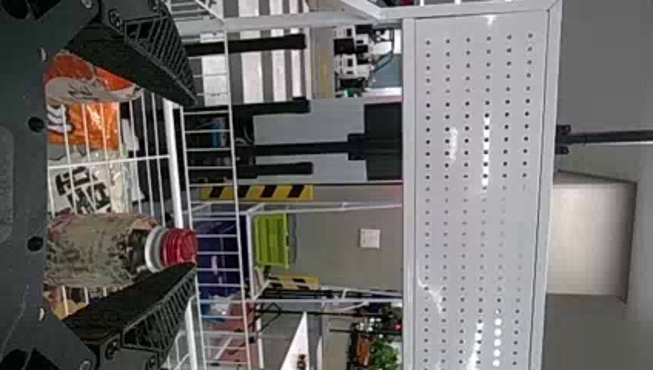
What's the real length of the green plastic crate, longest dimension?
Approx. 294 mm.
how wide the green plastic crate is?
Approx. 195 mm.
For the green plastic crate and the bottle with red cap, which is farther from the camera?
The green plastic crate.
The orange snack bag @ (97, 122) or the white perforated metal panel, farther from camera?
The orange snack bag.
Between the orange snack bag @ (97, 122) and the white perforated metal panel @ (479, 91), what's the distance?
Approx. 541 mm.
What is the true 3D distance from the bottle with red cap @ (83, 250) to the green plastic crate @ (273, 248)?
Approx. 1700 mm.
